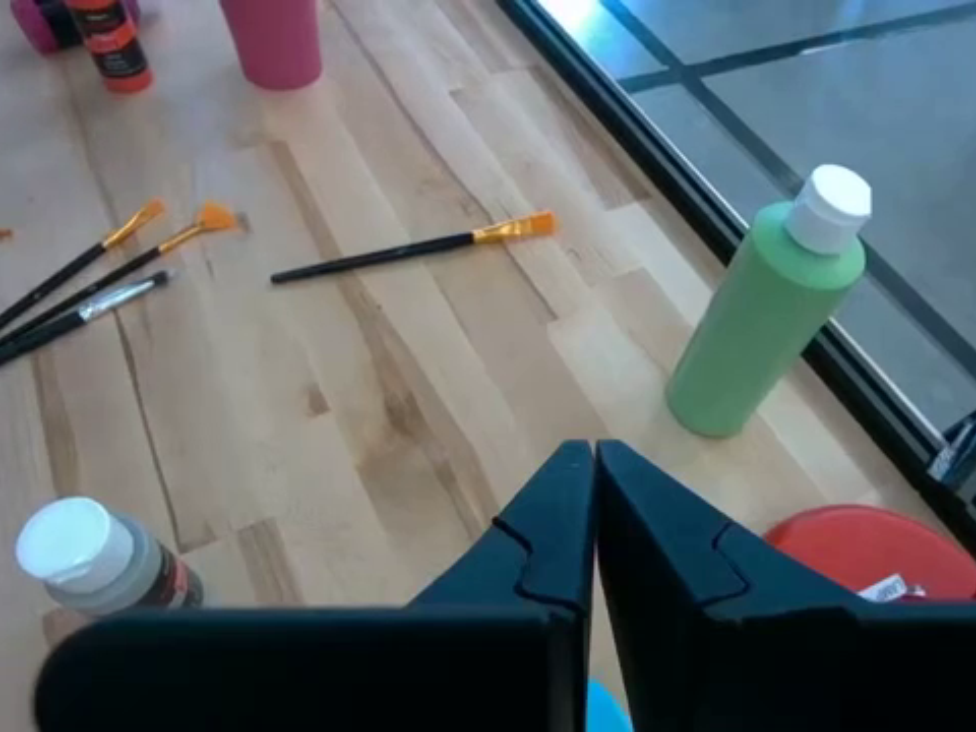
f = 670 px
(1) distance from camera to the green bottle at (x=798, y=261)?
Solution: The green bottle at (x=798, y=261) sits about 27 centimetres away.
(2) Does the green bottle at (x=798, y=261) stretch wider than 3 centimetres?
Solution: Yes.
